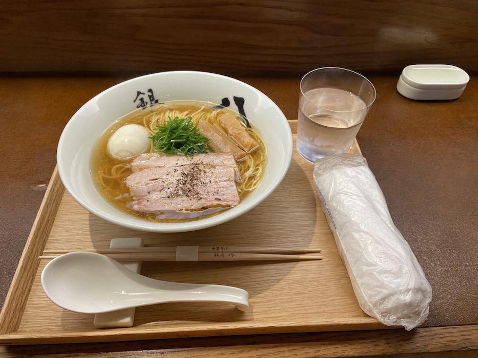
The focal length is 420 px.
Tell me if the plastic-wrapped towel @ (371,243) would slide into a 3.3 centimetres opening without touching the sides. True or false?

False

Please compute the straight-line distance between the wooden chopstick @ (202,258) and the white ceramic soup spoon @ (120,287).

6.5 centimetres

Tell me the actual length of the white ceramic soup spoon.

15.3 centimetres

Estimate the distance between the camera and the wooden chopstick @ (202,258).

33.9 centimetres

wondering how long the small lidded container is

8.9 centimetres

